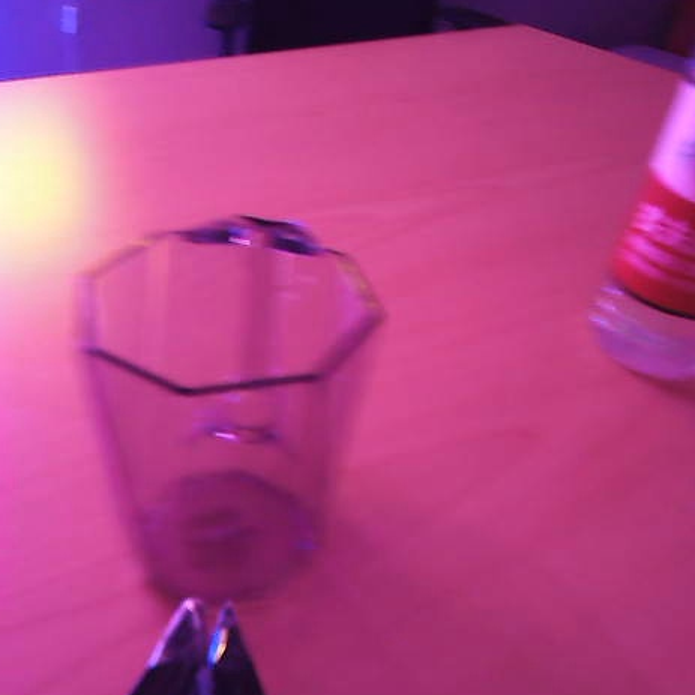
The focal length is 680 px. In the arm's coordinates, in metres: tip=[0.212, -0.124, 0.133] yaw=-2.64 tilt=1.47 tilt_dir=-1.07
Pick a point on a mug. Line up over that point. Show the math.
Mug: at (227, 419)
Where the gripper would land: below the picture
Error right in the picture ≈ -0.003 m
Error up in the picture ≈ 0.065 m
Picture right, in the arm's axes = (cos(yaw), sin(yaw)) = (cos(-2.64), sin(-2.64)) = (-0.877, -0.481)
Picture up, in the arm's axes = (-sin(yaw), cos(yaw)) = (0.481, -0.877)
Move = error right × picture right + error up × picture up = -0.003 × (-0.877, -0.481) + 0.065 × (0.481, -0.877) = (0.034, -0.056) m
New position = tip + move = (0.212, -0.124) + (0.034, -0.056) = (0.246, -0.180) m
Distance to move = √(0.034² + (-0.056)²) = 0.066 m
Lined up before moving (within 0.02 m)? 0.066 ≥ 0.02, so no
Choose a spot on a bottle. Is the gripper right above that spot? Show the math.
Bottle: at (685, 239)
Where the gripper would land: below the picture
Error right in the picture ≈ 0.178 m
Error up in the picture ≈ 0.209 m
Picture right, in the arm's axes = (cos(yaw), sin(yaw)) = (cos(-2.64), sin(-2.64)) = (-0.877, -0.481)
Picture up, in the arm's axes = (-sin(yaw), cos(yaw)) = (0.481, -0.877)
Move = error right × picture right + error up × picture up = 0.178 × (-0.877, -0.481) + 0.209 × (0.481, -0.877) = (-0.056, -0.269) m
New position = tip + move = (0.212, -0.124) + (-0.056, -0.269) = (0.156, -0.393) m
Distance to move = √((-0.056)² + (-0.269)²) = 0.275 m
Lined up (within 0.02 m)? 0.275 ≥ 0.02, so no
